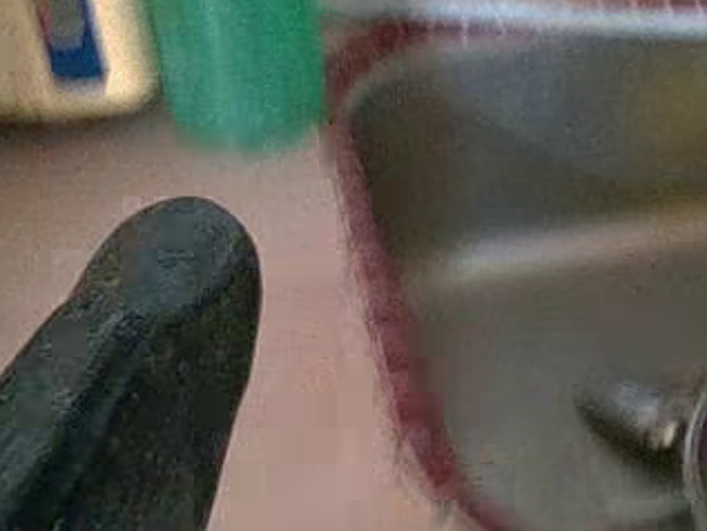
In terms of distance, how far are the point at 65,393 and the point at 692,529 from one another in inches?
15.08

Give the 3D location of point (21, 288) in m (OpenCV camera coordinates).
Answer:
(-0.099, 0.007, 0.288)

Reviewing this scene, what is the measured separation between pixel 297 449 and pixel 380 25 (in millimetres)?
265

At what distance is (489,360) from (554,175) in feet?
0.360

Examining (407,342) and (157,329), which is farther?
(407,342)

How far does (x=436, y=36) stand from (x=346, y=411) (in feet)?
0.818

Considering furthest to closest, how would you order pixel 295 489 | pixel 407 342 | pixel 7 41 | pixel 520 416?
pixel 520 416 > pixel 7 41 > pixel 407 342 > pixel 295 489

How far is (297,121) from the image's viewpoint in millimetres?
344

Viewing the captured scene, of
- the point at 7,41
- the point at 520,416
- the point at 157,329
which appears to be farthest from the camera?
the point at 520,416

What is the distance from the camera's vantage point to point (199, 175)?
33.2 cm

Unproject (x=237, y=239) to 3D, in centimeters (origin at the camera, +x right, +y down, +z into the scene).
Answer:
(-1.2, -0.3, 9.6)

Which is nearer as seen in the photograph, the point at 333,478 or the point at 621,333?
the point at 333,478

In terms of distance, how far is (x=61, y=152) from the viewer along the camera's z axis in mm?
345

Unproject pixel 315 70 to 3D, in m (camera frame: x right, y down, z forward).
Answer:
(-0.014, -0.074, 0.344)

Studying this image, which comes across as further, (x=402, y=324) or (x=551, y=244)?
(x=551, y=244)

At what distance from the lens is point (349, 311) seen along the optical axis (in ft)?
0.901

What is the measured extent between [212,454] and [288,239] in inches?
8.37

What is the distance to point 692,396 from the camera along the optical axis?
442mm

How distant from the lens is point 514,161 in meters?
0.478

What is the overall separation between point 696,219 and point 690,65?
0.336 feet

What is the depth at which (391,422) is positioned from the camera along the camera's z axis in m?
0.238

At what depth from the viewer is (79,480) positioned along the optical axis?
0.066m

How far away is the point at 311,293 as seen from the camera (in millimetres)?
281
